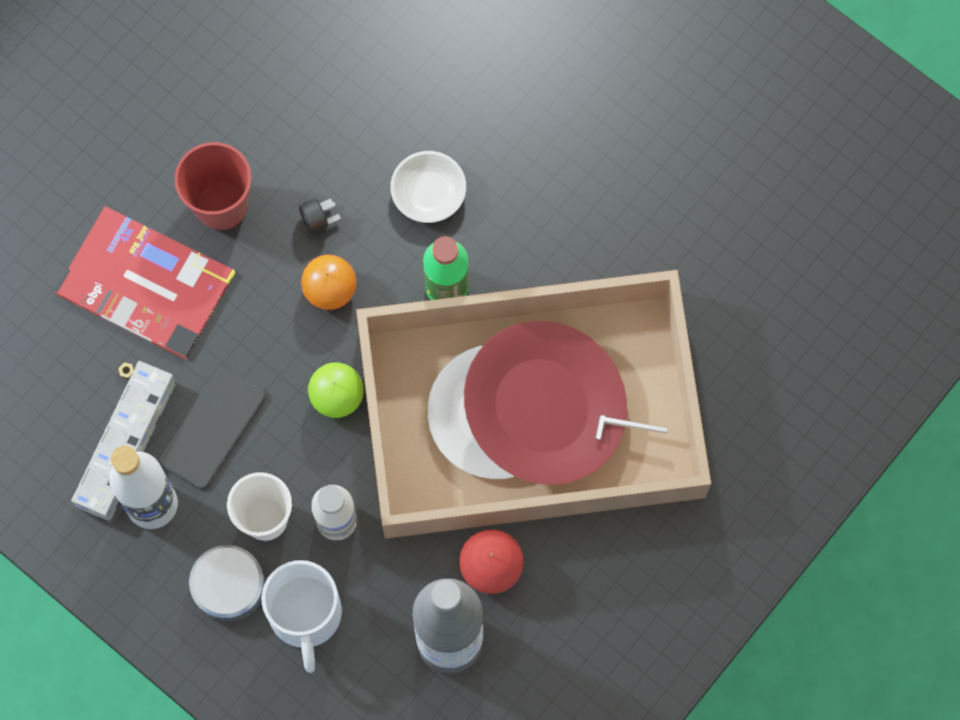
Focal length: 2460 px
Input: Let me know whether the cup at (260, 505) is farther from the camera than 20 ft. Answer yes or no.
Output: No.
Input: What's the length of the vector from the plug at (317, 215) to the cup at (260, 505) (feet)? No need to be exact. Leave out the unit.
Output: 1
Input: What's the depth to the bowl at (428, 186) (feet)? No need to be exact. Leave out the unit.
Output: 10
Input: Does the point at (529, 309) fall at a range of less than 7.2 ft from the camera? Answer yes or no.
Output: No.
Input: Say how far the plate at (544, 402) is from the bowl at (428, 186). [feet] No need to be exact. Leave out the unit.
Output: 1
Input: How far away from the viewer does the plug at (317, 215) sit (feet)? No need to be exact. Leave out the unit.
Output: 10
